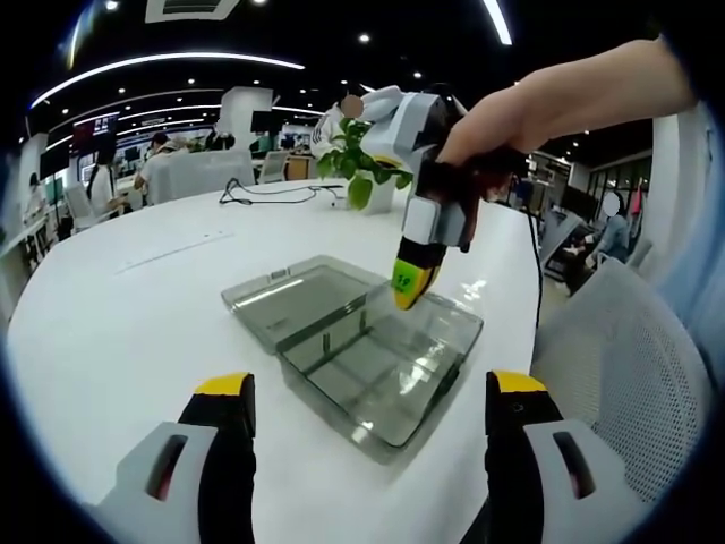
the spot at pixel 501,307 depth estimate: 0.33 m.
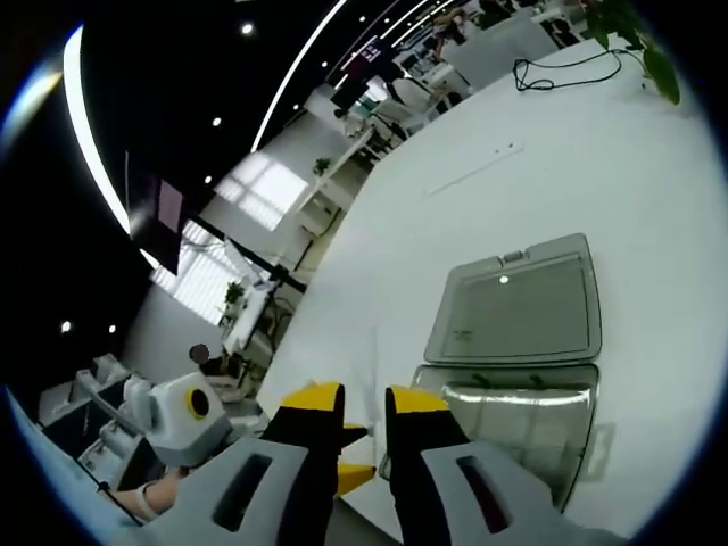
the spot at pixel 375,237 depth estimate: 0.60 m.
